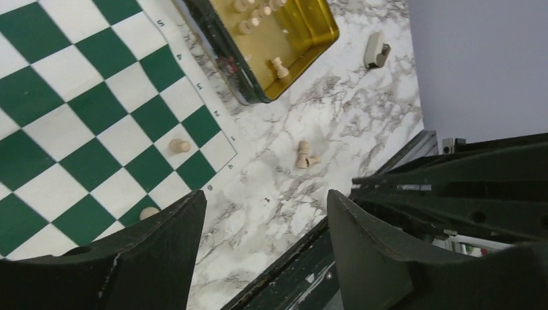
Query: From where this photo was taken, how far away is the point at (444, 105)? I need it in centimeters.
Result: approx. 71.1 cm
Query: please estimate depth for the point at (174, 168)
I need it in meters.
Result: approx. 0.318 m
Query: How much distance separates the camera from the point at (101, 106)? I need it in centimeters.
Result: approx. 27.0 cm
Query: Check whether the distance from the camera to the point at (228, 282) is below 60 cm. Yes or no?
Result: yes
